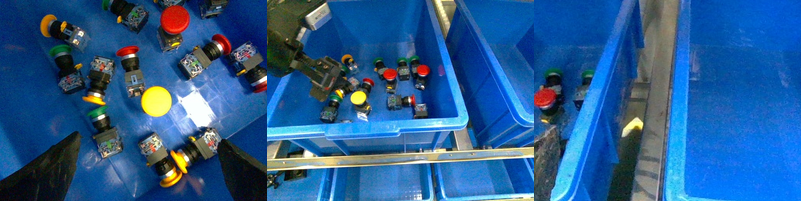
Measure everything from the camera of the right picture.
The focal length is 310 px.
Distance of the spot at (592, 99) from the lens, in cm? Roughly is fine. 35
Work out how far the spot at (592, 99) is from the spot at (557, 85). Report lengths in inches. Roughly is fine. 11
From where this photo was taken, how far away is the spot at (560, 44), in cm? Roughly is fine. 71
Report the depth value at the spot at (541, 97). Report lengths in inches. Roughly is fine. 20
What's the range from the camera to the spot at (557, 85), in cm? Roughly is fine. 59
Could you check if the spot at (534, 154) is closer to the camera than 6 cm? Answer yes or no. no
